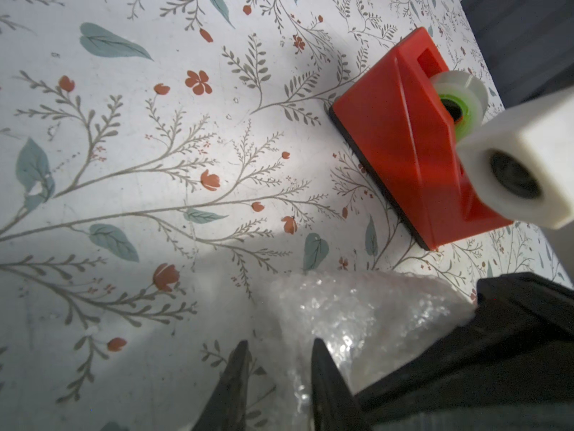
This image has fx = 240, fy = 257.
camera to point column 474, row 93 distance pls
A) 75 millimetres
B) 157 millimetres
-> B
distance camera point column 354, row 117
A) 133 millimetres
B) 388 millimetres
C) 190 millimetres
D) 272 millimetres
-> C
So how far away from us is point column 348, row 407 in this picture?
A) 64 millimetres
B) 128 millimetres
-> A
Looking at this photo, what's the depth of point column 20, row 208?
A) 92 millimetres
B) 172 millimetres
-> A
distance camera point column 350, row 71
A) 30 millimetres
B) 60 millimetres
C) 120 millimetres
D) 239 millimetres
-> D
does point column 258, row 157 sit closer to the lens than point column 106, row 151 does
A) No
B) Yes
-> A
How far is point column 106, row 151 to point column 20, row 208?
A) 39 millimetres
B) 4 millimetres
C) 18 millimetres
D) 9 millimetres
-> A
